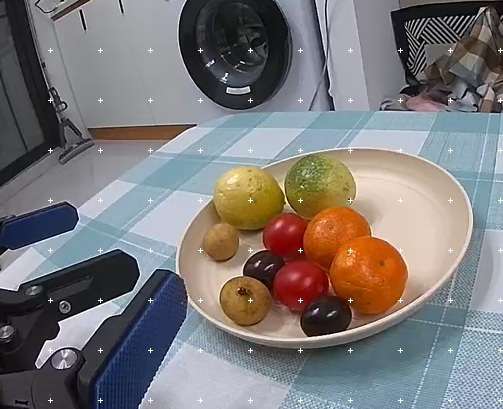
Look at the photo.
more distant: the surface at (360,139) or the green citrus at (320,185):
the surface at (360,139)
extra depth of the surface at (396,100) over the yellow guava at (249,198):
109.6 centimetres
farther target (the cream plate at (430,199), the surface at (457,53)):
the surface at (457,53)
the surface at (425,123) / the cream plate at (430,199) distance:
16.6 centimetres
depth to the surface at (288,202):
30.2 centimetres
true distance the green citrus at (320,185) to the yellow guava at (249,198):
5.3 centimetres
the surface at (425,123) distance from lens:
38.7 centimetres
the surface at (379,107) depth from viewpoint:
133.7 centimetres
